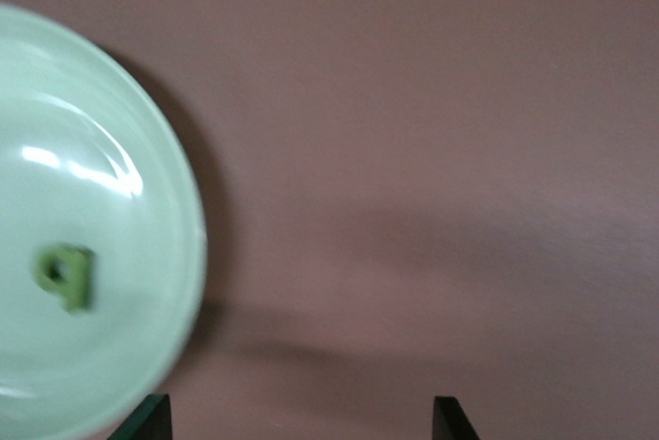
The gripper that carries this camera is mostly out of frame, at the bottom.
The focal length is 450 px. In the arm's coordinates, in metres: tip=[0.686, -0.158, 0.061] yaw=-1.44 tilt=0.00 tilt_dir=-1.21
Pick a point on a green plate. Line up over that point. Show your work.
Green plate: pixel (28, 145)
Spot straight below the gripper: (309, 363)
Offset right in the picture ~ -0.132 m
Offset up in the picture ~ 0.112 m
Picture right, in the arm's axes = (cos(yaw), sin(yaw)) = (cos(-1.44), sin(-1.44)) = (0.130, -0.991)
Picture up, in the arm's axes = (-sin(yaw), cos(yaw)) = (0.991, 0.130)
Move = offset right * picture right + offset up * picture up = -0.132 * (0.130, -0.991) + 0.112 * (0.991, 0.130) = (0.094, 0.145) m
Goal = tip + move = (0.686, -0.158) + (0.094, 0.145) = (0.780, -0.013) m
Distance to move = sqrt(0.094**2 + 0.145**2) = 0.173 m
Lined up before moving (within 0.02 m)? 0.173 >= 0.02, so no
